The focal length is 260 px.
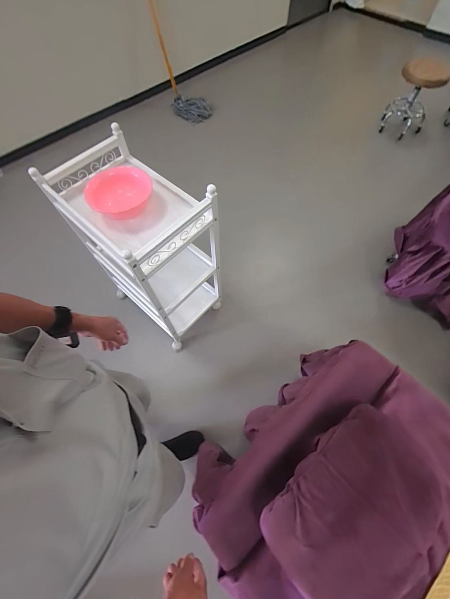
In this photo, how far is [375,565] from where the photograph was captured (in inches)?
18.90

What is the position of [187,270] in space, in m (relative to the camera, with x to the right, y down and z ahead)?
(-0.169, -0.131, 1.158)

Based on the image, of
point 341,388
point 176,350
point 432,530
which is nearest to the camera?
point 432,530

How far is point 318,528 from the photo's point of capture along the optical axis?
19.44 inches

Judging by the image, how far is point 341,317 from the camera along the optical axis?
4.779 ft

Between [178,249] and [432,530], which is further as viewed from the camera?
[178,249]

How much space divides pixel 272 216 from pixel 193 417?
1.33 meters

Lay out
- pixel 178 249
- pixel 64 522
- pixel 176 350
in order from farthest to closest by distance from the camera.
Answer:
1. pixel 176 350
2. pixel 178 249
3. pixel 64 522

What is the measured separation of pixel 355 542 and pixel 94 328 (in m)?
0.71

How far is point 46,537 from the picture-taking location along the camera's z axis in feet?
0.71

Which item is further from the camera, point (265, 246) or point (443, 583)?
point (265, 246)

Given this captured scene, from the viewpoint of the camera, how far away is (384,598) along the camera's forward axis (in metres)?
0.47

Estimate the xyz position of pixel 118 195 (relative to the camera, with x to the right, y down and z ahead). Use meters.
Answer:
(-0.405, -0.396, 0.978)

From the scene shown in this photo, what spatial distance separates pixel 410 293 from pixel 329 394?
1.11m

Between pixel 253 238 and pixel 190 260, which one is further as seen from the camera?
pixel 253 238

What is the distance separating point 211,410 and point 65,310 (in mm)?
963

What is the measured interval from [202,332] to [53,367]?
4.008ft

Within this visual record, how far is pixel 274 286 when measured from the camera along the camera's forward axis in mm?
1594

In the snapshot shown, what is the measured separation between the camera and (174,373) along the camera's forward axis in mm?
1400

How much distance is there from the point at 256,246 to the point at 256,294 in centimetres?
41.1

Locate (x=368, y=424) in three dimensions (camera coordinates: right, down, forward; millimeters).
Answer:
(326, 284, 582)

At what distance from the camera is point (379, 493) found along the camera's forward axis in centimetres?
50.9

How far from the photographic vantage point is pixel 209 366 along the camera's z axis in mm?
1438
